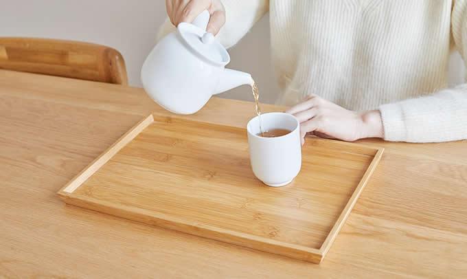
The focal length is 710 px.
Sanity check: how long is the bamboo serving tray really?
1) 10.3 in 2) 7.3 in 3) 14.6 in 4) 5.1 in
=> 3) 14.6 in
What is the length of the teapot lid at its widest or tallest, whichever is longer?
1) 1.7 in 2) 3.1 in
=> 2) 3.1 in
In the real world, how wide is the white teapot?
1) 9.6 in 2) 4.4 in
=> 2) 4.4 in
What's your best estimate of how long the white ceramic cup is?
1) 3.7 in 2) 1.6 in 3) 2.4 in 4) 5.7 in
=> 1) 3.7 in
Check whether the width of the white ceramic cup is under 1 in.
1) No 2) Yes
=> 1) No
